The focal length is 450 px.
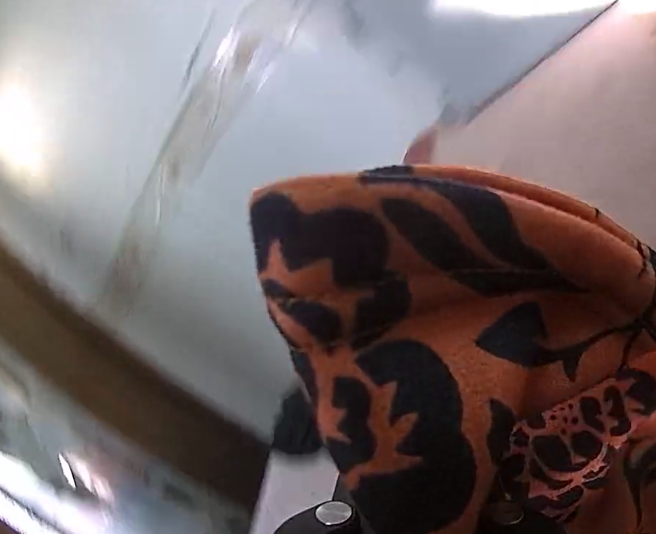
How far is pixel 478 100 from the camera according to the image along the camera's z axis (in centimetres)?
53.2

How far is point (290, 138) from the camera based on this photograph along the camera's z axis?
2.545 feet

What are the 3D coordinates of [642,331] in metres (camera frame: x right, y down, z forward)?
(0.055, 0.011, 0.065)

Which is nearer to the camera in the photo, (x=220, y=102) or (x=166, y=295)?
(x=220, y=102)

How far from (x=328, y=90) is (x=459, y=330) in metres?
0.713

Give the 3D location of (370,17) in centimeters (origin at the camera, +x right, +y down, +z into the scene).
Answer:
(4.3, -33.5, 53.4)

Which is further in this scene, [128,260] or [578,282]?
[128,260]

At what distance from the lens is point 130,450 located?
0.979m

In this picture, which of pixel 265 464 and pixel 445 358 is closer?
pixel 445 358

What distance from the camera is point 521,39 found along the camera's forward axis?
47.0 cm

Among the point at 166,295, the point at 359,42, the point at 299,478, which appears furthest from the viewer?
the point at 166,295

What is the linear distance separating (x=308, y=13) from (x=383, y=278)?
2.323 ft

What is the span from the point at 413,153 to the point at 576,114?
282 millimetres

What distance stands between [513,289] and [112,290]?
49.46 inches

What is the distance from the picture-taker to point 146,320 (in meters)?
1.181

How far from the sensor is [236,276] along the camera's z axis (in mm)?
1003

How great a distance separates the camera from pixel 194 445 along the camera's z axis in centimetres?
108.4

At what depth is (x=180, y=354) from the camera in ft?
3.961

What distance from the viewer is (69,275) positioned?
1.133 metres

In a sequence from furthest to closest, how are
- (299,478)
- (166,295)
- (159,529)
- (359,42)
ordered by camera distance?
(166,295), (159,529), (299,478), (359,42)

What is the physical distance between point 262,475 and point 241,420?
6.56 inches

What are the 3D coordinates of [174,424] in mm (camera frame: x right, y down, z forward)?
(-418, 400, 1086)

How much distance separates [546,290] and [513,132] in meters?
0.456
